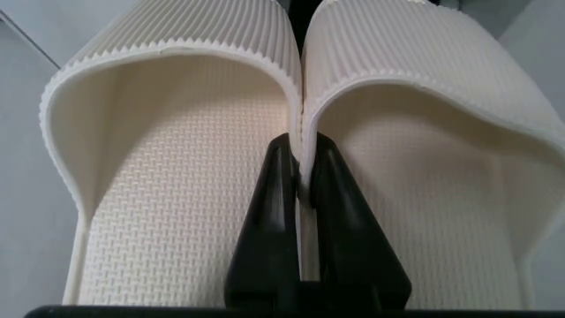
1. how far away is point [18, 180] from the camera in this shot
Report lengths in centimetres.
78.8 cm
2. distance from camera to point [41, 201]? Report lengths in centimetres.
76.1 cm
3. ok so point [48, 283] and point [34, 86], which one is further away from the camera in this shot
point [34, 86]
